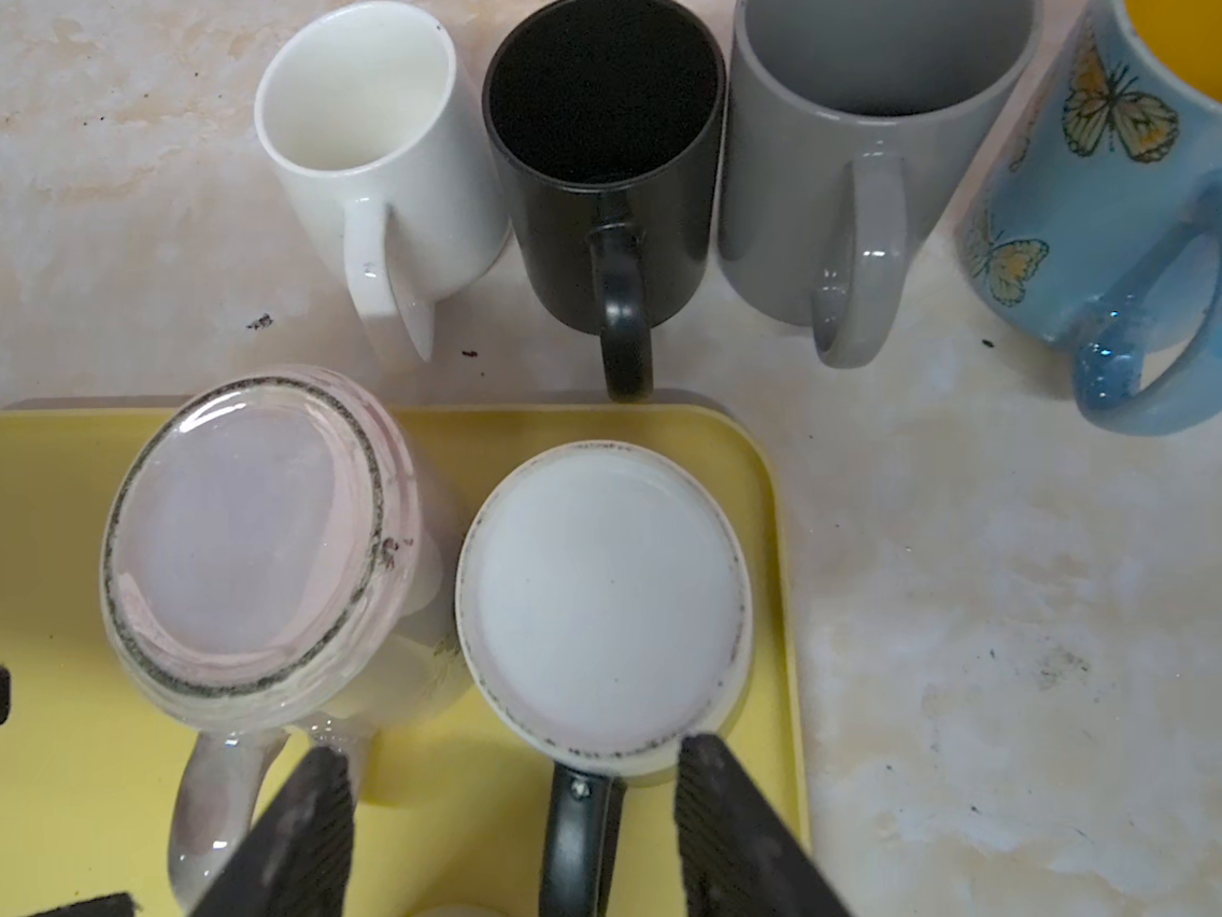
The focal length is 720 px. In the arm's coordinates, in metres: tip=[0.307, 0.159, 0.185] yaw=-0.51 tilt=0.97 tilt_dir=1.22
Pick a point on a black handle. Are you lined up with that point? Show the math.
Black handle: pixel (580, 859)
Spot straight below the gripper: (573, 775)
Error right in the image ~ -0.004 m
Error up in the image ~ -0.017 m
Image right, in the arm's axes = (cos(yaw), sin(yaw)) = (cos(-0.51), sin(-0.51)) = (0.873, -0.488)
Image up, in the arm's axes = (-sin(yaw), cos(yaw)) = (0.488, 0.873)
Move = error right * image right + error up * image up = -0.004 * (0.873, -0.488) + (-0.017) * (0.488, 0.873) = (-0.012, -0.013) m
Target = tip + move = (0.307, 0.159) + (-0.012, -0.013) = (0.295, 0.146) m
Length of the move = sqrt((-0.012)**2 + (-0.013)**2) = 0.018 m
Lined up (within 0.02 m)? 0.018 < 0.02, so yes
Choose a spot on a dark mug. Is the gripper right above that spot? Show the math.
Dark mug: pixel (607, 216)
Spot straight below the gripper: (573, 775)
Error right in the image ~ 0.016 m
Error up in the image ~ 0.149 m
Image right, in the arm's axes = (cos(yaw), sin(yaw)) = (cos(-0.51), sin(-0.51)) = (0.873, -0.488)
Image up, in the arm's axes = (-sin(yaw), cos(yaw)) = (0.488, 0.873)
Move = error right * image right + error up * image up = 0.016 * (0.873, -0.488) + 0.149 * (0.488, 0.873) = (0.087, 0.122) m
Target = tip + move = (0.307, 0.159) + (0.087, 0.122) = (0.394, 0.281) m
Length of the move = sqrt(0.087**2 + 0.122**2) = 0.150 m
Lined up (within 0.02 m)? 0.150 >= 0.02, so no
